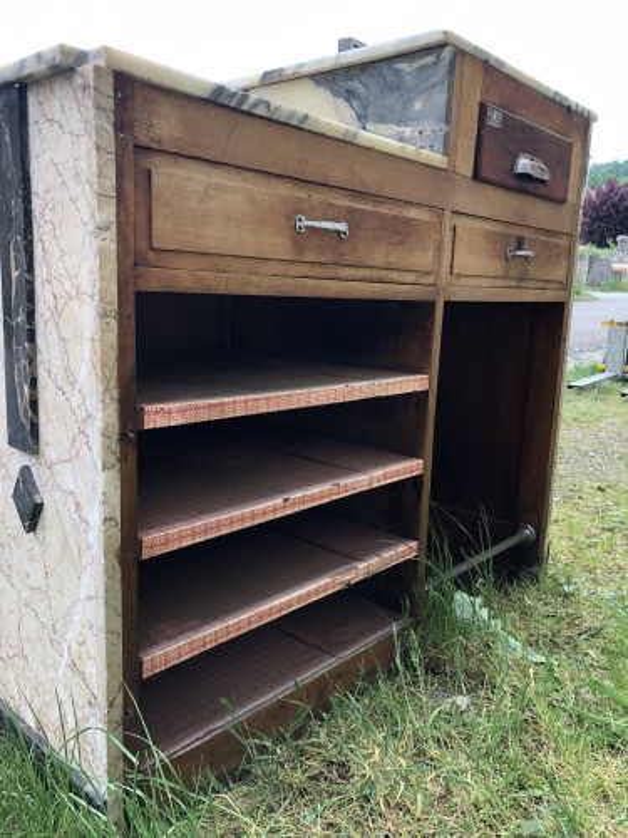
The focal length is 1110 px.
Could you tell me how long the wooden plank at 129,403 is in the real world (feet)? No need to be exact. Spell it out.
Three feet

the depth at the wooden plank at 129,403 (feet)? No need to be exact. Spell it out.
Five feet

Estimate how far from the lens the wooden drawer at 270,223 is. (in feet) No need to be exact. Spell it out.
Five feet

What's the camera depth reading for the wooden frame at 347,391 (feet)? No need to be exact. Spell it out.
Six feet

